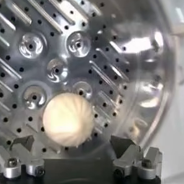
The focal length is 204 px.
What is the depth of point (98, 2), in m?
0.313
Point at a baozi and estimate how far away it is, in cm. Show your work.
Location: (68, 119)
Endpoints: (57, 143), (80, 96)
Size in pixels = √((80 - 57)² + (143 - 96)²) = 52 px
Real size ≈ 7.2 cm
Depth = focal length × real size / size in pixels = 204 × 7.2 / 52 = 28.2 cm
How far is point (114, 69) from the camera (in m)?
0.331
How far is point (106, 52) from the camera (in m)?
0.324
